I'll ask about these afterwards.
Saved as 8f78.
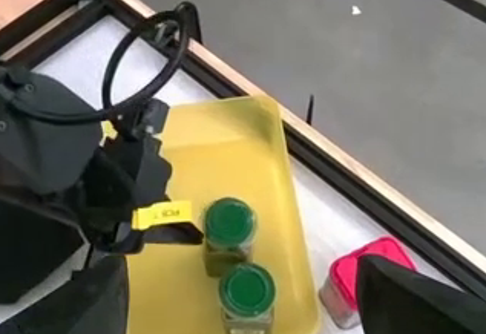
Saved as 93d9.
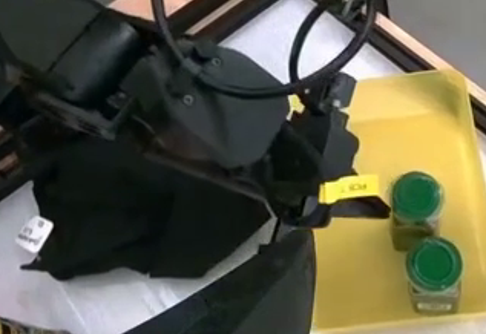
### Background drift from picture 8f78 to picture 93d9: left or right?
Right.

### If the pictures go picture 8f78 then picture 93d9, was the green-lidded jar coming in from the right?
No.

